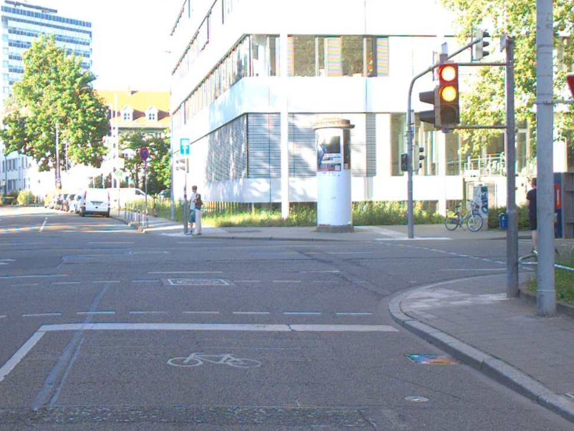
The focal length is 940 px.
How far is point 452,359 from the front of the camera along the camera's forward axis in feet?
31.3

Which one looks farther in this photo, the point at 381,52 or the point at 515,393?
the point at 381,52

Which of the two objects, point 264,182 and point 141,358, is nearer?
point 141,358

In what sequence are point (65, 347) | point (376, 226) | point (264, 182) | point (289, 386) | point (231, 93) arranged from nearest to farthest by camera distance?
1. point (289, 386)
2. point (65, 347)
3. point (376, 226)
4. point (264, 182)
5. point (231, 93)

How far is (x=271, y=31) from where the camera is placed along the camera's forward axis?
4700cm

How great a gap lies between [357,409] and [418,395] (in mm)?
862

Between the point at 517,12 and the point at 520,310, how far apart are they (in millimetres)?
22848

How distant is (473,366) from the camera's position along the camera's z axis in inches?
361

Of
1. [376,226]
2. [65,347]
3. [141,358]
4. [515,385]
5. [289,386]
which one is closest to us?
[289,386]

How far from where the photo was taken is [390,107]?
48.3m

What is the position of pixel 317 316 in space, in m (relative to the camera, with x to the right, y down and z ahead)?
(0.39, 1.24, 12.35)

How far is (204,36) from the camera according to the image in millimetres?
65025

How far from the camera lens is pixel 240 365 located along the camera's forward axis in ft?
28.6

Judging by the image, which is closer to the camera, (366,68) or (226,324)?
(226,324)

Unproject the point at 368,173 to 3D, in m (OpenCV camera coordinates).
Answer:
(4.12, -2.00, 48.33)

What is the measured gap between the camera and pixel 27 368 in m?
8.47

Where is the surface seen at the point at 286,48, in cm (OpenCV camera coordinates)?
(-3, -727, 4322)

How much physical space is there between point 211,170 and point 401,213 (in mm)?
22492

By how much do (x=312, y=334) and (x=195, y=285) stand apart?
520 cm

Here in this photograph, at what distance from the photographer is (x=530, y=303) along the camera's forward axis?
12724 millimetres

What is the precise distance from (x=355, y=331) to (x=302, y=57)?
139 ft

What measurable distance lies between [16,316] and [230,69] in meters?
41.6

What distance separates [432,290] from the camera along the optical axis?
1539 centimetres
